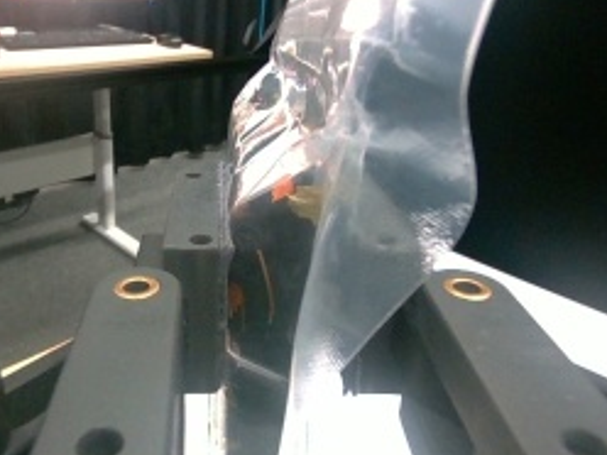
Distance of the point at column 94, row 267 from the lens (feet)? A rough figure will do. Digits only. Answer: 6
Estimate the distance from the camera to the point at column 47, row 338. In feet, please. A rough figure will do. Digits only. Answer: 5
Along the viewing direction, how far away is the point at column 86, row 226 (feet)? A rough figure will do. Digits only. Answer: 6
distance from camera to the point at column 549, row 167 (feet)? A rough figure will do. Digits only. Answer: 4
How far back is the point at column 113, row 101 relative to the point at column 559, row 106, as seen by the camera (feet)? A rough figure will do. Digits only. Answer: 3
